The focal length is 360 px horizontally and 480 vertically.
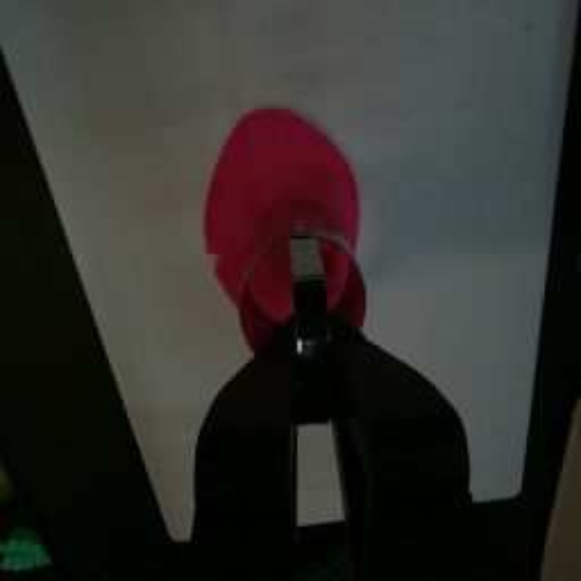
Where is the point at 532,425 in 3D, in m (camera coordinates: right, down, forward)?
(0.167, 0.069, 0.241)

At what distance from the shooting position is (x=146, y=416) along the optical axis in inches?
9.69

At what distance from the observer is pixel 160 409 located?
24.5cm

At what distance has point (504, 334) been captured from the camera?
224 mm

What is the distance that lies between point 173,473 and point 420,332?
0.630 ft

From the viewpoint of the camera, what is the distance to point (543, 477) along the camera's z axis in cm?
25.8

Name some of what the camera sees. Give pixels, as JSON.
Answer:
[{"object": "flat red dough", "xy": [278, 180]}]

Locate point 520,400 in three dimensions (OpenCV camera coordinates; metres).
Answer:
(0.157, 0.055, 0.237)

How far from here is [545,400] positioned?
9.27 inches

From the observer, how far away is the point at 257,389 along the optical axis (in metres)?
0.089

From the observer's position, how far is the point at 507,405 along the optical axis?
0.783 feet

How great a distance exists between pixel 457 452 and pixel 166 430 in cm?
22.2

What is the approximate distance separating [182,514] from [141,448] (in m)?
0.056

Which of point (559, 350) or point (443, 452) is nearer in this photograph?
point (443, 452)

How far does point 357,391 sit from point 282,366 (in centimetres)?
2.3

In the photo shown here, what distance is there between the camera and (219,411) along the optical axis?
0.263ft
